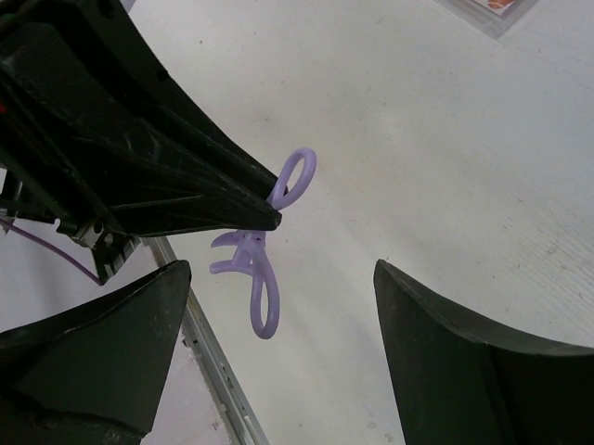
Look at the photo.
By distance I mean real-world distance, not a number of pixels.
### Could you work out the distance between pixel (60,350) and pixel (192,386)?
Roughly 0.374 m.

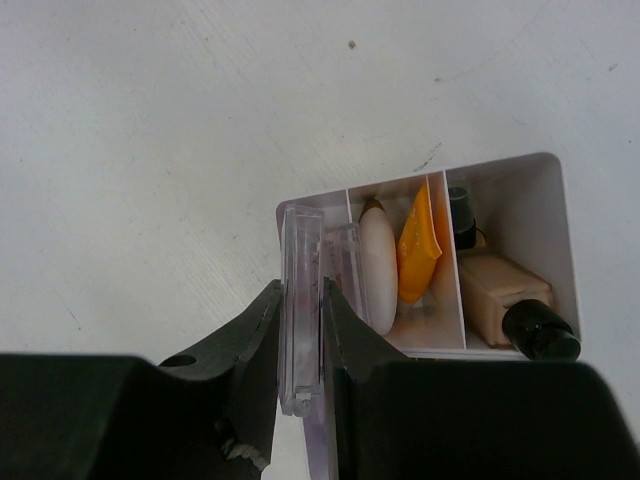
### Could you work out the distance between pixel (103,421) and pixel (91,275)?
Roughly 0.353 m.

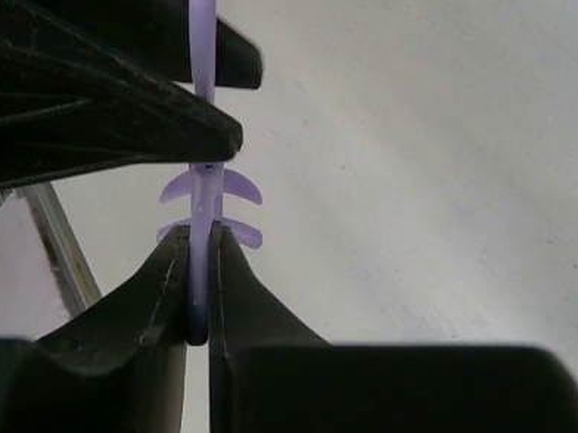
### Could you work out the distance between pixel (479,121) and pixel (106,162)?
Roughly 0.205 m.

